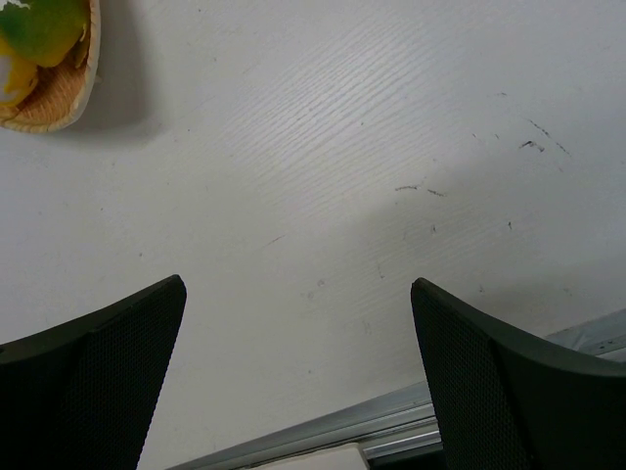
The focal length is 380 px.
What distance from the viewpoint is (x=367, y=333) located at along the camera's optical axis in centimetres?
31.0

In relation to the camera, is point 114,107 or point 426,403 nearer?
point 426,403

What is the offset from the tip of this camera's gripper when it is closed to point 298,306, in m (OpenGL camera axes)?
(-0.006, -0.039, -0.176)

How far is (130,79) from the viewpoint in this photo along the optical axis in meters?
0.343

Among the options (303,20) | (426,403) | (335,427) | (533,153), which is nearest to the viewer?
(533,153)

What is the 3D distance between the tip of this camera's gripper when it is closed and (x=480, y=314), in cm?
7.0

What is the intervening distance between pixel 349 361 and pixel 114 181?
0.275m

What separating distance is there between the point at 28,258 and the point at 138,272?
0.494ft

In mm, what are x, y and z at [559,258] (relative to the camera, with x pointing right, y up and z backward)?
(168, -12, -258)

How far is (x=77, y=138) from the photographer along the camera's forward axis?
372 millimetres

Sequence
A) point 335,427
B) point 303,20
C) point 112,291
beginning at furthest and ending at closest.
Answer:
point 112,291 > point 335,427 > point 303,20

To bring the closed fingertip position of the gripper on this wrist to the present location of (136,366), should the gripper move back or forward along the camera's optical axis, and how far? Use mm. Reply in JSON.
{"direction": "back", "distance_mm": 39}

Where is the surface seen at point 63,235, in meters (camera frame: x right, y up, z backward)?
(-0.262, 0.006, -0.398)

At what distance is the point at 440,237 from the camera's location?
0.920 ft

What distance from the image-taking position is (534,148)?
0.829 feet

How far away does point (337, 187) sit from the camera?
0.299 meters

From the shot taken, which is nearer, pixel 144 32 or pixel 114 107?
pixel 144 32

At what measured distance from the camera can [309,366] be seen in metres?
0.331

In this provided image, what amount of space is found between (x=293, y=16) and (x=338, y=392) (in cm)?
30.4

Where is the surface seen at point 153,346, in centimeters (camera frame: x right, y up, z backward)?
(-5.1, -3.3, -12.1)

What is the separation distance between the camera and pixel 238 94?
31.3 centimetres

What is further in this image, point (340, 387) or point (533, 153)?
point (340, 387)

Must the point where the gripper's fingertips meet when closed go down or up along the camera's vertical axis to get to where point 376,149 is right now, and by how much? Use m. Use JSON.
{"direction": "up", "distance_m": 0.085}

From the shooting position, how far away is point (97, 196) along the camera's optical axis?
1.231ft

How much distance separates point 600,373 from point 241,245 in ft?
0.971

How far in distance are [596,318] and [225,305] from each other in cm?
28.7

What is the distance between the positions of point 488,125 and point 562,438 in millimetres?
240
